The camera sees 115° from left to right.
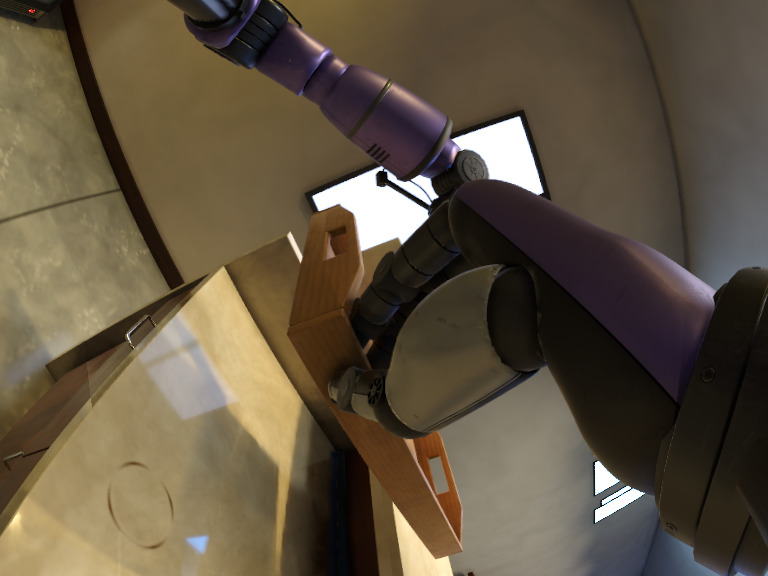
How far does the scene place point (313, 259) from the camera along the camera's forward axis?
1.224 ft

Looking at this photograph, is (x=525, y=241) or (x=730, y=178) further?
(x=730, y=178)

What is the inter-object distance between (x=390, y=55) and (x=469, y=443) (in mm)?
2443

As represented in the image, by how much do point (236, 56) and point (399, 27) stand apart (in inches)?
58.62

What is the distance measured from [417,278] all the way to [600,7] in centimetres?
245.5

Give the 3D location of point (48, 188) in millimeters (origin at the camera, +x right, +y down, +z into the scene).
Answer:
(-1403, -416, 1127)

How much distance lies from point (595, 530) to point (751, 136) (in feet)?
13.421

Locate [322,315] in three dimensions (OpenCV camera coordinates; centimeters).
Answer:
(-4.4, 2.0, 27.0)

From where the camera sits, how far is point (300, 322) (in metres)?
0.274

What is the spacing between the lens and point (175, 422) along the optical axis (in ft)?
1.550

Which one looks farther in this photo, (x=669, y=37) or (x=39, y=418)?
(x=669, y=37)

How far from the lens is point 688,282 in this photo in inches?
3.22

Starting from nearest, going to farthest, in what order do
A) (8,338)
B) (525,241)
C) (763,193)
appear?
(525,241) < (8,338) < (763,193)

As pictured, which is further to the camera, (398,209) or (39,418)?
(398,209)

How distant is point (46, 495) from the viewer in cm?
21.8

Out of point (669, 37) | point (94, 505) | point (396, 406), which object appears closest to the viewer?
point (396, 406)

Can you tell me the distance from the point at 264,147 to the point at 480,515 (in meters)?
3.182

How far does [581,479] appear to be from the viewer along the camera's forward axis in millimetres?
2823

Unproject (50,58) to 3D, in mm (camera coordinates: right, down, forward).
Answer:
(-1722, -1185, 1177)

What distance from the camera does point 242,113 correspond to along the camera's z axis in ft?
5.436

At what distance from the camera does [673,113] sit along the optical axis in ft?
5.711

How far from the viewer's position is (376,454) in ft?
1.096

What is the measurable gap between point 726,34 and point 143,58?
9.855 feet
